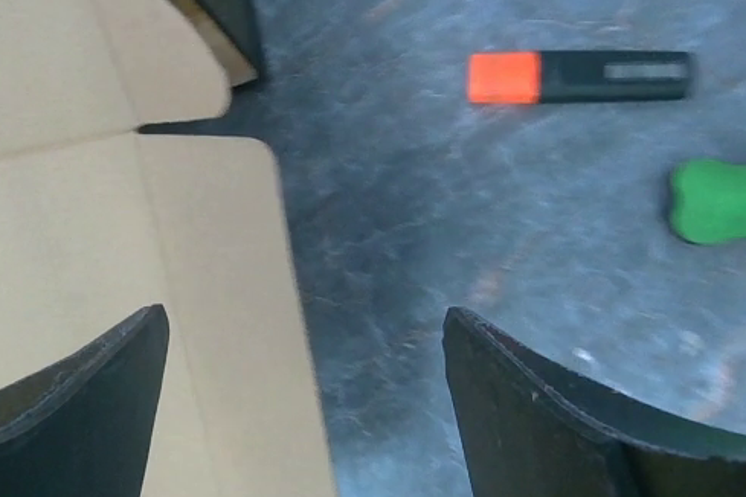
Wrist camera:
**To drag the corrugated brown paper box seen at column 5, row 221 toward the middle of the image, which side of it do you hold, right or left?**
Right

**If the orange marker seen at column 548, row 76 switched sides relative to the gripper, would it end up on the camera's left?**
Yes

**Does hugging the left side of the frame give more or less clearance from the orange marker seen at column 548, row 76 than hugging the right side?**
More

